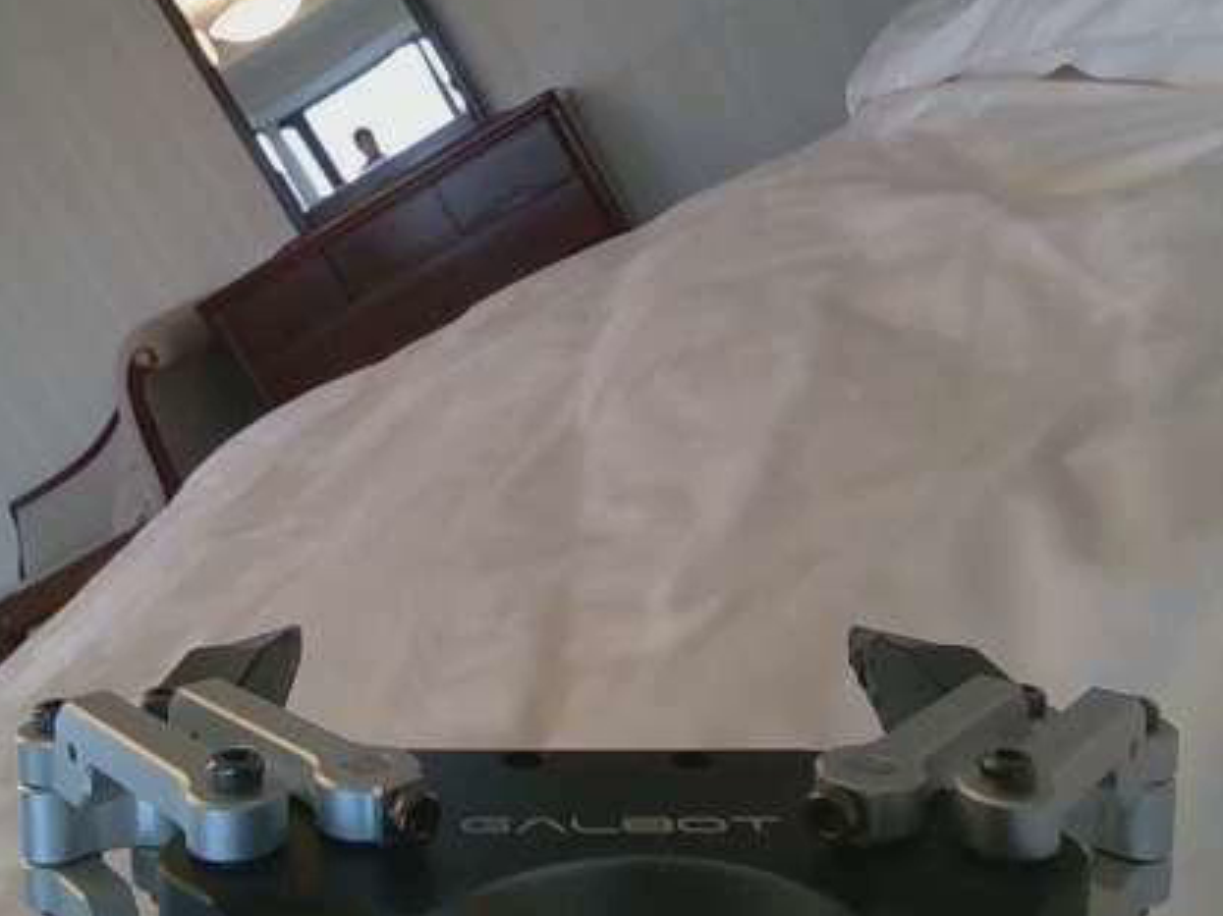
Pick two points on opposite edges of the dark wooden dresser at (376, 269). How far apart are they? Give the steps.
Physical size ≈ 113.7 cm
Endpoints: (231, 347), (590, 156)
Size in the image = √((590 - 231)² + (347 - 156)²) = 407 px
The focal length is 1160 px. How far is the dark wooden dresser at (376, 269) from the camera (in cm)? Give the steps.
Depth = focal length · physical size / size in the image = 1160 · 113.7 / 407 = 324.1 cm
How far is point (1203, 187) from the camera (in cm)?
47.4
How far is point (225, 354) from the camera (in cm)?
345.2
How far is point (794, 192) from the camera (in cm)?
93.3
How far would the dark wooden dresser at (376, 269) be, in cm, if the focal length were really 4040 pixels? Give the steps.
Depth = focal length · physical size / size in the image = 4040 · 113.7 / 407 = 1128.6 cm
